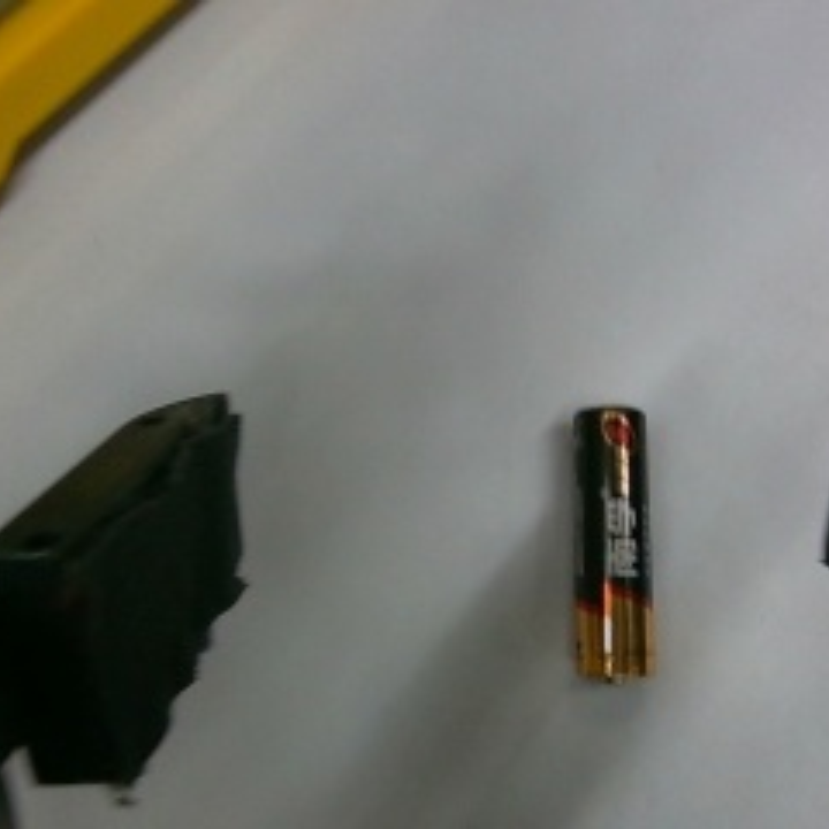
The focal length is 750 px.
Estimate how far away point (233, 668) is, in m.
0.14
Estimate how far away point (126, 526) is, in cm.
6.9
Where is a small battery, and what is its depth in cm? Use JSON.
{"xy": [609, 447], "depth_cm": 13.8}
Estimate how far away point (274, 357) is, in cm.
15.8
